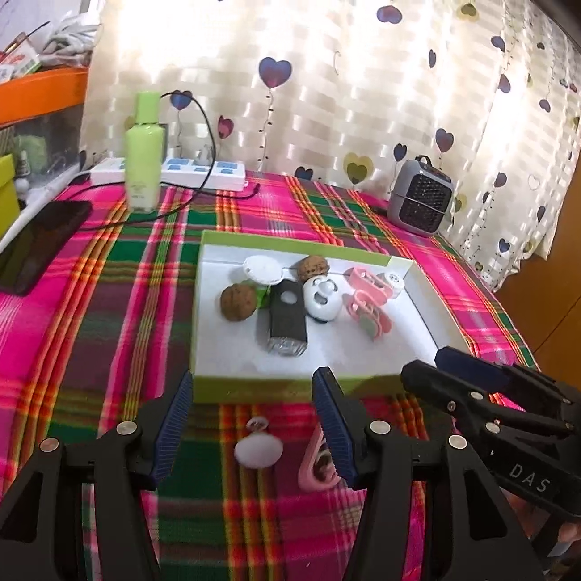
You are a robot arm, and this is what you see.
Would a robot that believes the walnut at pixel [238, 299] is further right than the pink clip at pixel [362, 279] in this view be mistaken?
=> yes
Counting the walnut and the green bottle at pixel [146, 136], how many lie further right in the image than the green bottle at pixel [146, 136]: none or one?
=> one
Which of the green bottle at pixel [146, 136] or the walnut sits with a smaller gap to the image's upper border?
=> the green bottle
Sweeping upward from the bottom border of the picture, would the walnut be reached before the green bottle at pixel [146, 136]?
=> yes
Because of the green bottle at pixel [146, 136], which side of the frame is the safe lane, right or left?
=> right
